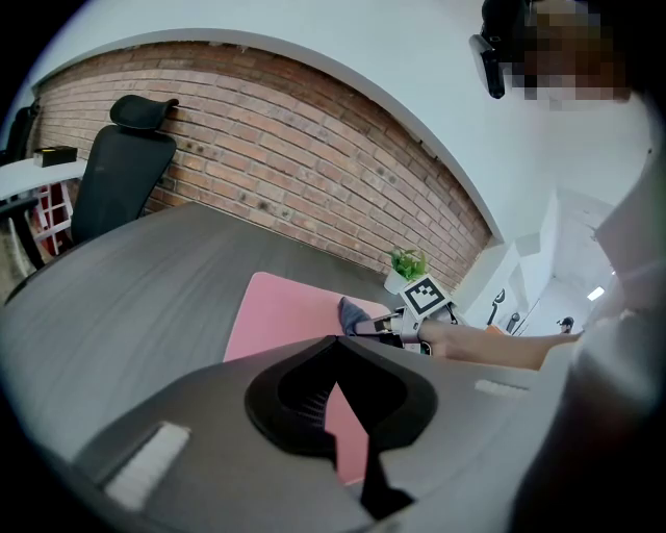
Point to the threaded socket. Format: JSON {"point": null}
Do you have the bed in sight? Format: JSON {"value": false}
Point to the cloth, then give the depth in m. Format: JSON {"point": [349, 311], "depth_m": 0.36}
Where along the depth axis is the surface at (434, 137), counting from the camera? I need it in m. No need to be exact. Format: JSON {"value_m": 0.47}
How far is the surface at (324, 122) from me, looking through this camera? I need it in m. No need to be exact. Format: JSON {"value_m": 0.50}
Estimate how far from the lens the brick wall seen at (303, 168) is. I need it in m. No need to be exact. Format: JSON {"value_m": 0.57}
